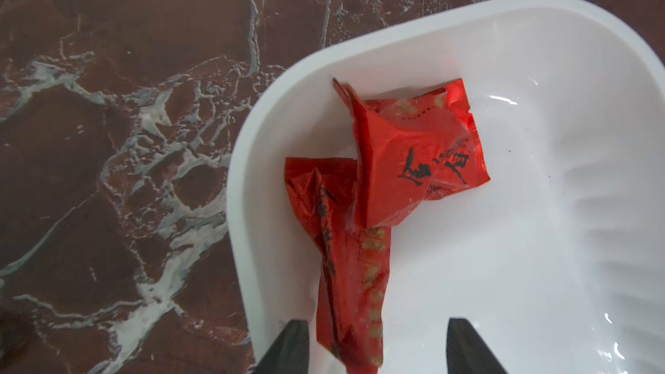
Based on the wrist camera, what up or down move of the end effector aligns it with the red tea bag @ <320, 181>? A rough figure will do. up 2 cm
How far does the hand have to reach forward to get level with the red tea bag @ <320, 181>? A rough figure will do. about 5 cm
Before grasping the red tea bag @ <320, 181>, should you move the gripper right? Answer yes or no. no
